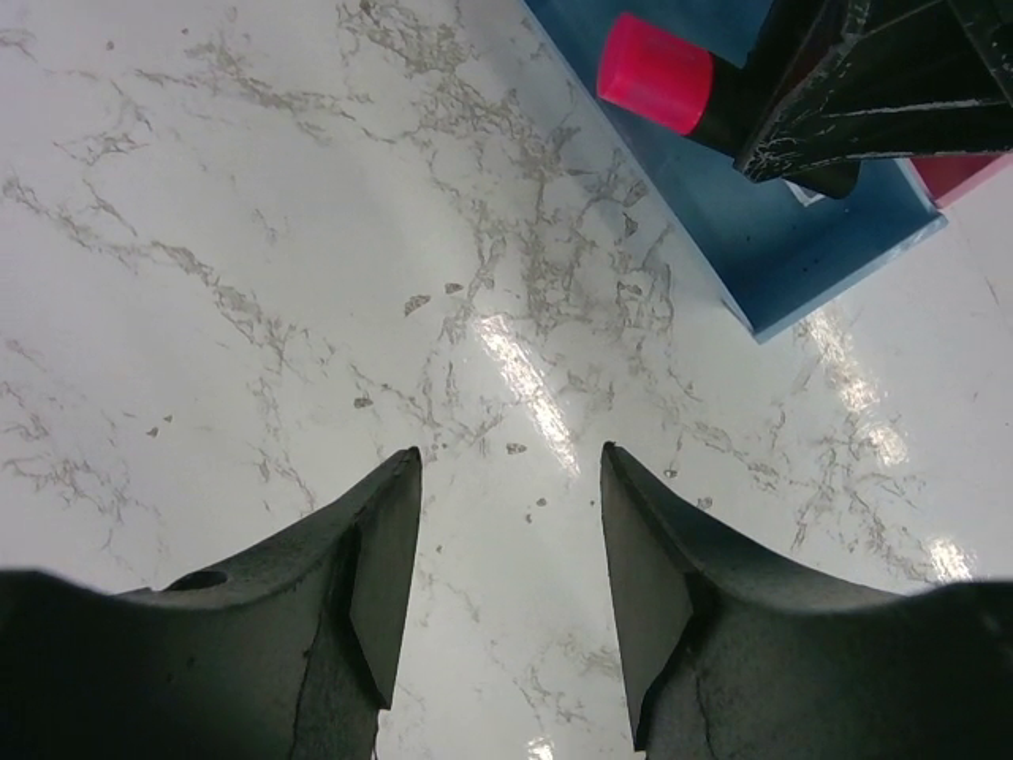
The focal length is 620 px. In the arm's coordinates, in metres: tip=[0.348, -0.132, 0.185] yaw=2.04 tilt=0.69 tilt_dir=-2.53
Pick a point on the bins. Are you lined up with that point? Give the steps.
Bins: pixel (792, 255)
Spot straight below the gripper: (552, 351)
Offset right in the image: about 0.110 m
Offset up in the image: about 0.047 m
Image right, in the arm's axes = (cos(yaw), sin(yaw)) = (cos(2.04), sin(2.04)) = (-0.452, 0.892)
Image up, in the arm's axes = (-sin(yaw), cos(yaw)) = (-0.892, -0.452)
Move = offset right * image right + offset up * image up = 0.110 * (-0.452, 0.892) + 0.047 * (-0.892, -0.452) = (-0.092, 0.077) m
Goal = tip + move = (0.348, -0.132) + (-0.092, 0.077) = (0.256, -0.055) m
Length of the move = sqrt((-0.092)^2 + 0.077^2) = 0.120 m
Lined up (within 0.02 m)? 0.120 >= 0.02, so no
